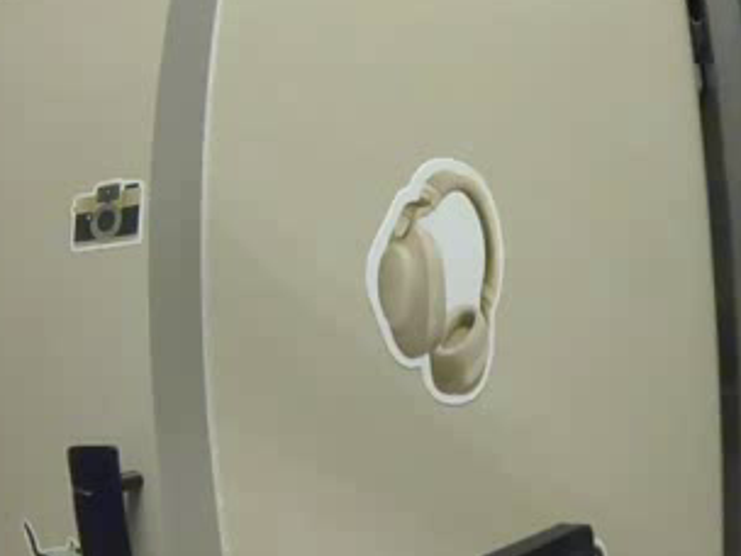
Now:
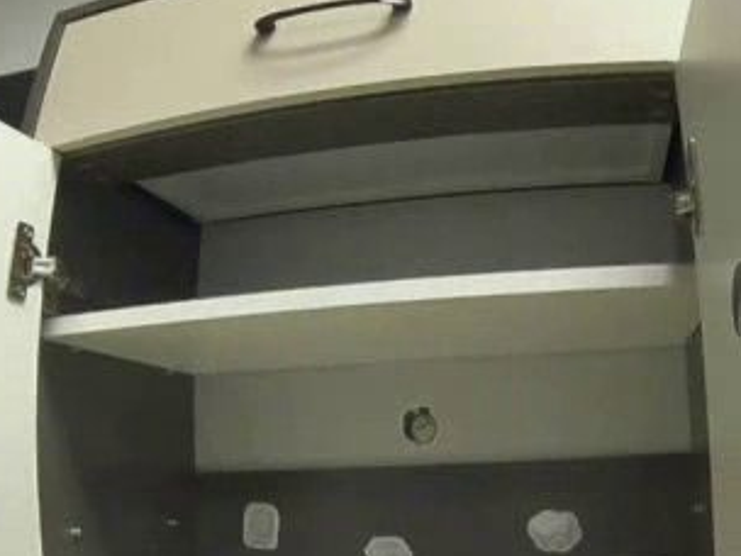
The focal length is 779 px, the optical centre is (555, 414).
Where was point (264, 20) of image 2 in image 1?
out of view
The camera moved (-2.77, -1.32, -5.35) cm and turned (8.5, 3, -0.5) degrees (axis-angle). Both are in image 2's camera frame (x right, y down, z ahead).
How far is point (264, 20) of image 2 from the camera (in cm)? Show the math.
Same point in image 1: out of view, so can't triangulate
Estimated depth: about 23.7 cm
